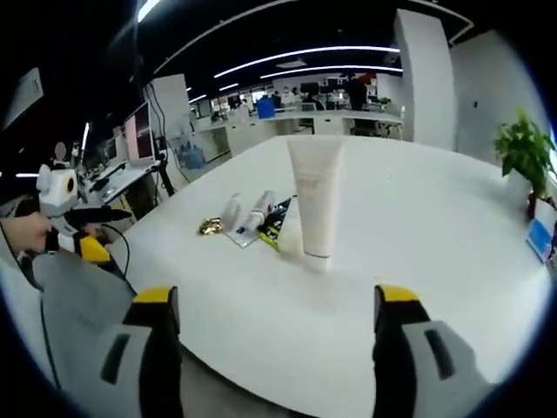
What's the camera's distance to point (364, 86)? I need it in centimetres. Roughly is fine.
305 cm

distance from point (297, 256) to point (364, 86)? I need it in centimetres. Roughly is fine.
435 cm

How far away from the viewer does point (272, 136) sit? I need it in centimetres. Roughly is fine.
286 cm

